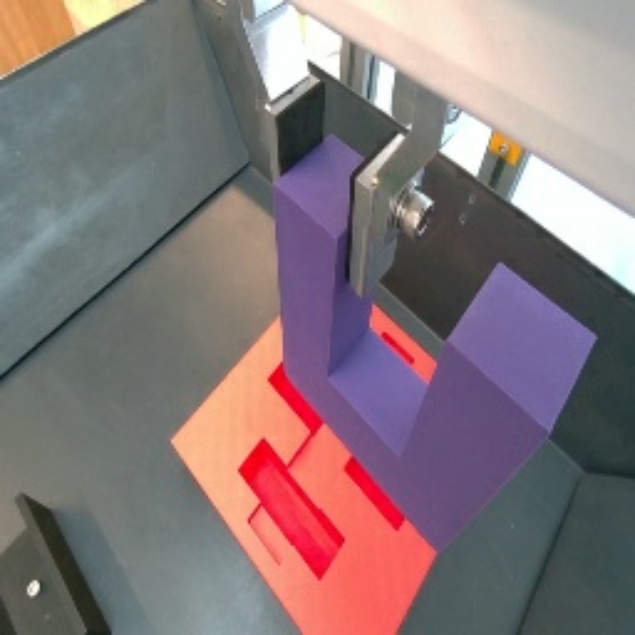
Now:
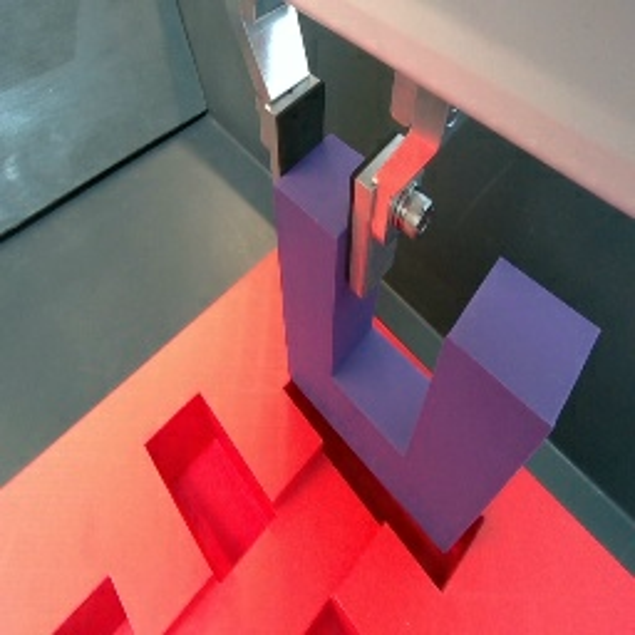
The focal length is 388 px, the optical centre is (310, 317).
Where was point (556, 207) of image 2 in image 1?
[467, 247]
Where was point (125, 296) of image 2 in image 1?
[220, 300]
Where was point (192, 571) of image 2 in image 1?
[301, 432]
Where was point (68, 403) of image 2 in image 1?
[200, 366]
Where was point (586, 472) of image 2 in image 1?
hidden
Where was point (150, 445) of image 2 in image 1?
[268, 380]
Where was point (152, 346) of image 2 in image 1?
[243, 330]
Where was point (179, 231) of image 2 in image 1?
[246, 255]
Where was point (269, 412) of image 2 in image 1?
hidden
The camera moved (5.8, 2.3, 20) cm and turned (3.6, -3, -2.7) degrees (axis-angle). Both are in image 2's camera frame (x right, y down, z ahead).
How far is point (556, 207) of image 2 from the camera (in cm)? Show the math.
Same point in image 1: (467, 247)
Lens distortion: small, but non-square pixels can throw off triangulation
Estimated depth: about 21.1 cm
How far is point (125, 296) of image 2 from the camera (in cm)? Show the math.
Same point in image 1: (220, 300)
Lens distortion: small
Without the rotation = (220, 300) rotated by (-3.6, 3, 2.7) degrees = (242, 321)
Parallax in x = 242 - 125 = 117 px
Pixels from centre = 242 - 310 = -68 px
Depth = (focal length * move right - pixels from centre * move ahead) / parallax = (388 * 5.8 - (-68) * 20) / 117 = (2250.4 - (-1360)) / 117 = 3610.4 / 117 = 30.9 cm
